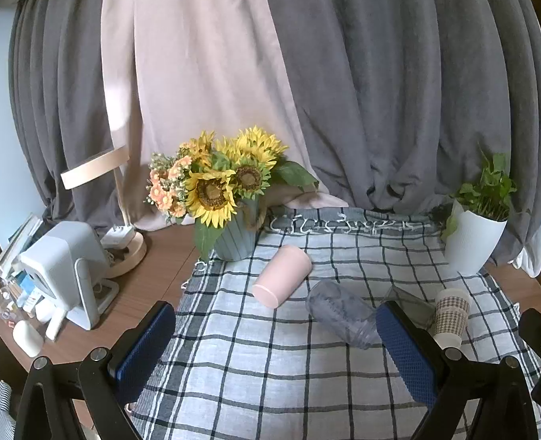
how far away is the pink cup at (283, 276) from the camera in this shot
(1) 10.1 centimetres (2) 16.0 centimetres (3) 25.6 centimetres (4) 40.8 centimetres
4
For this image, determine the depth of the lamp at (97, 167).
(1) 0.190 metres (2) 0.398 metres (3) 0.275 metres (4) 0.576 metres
2
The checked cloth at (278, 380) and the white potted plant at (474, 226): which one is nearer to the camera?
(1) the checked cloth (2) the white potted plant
1
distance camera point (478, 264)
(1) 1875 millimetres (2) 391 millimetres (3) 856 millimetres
2
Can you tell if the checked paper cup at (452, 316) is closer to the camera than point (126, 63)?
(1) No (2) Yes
2
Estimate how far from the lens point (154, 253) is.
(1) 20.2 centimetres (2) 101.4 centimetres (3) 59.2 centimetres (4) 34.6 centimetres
3
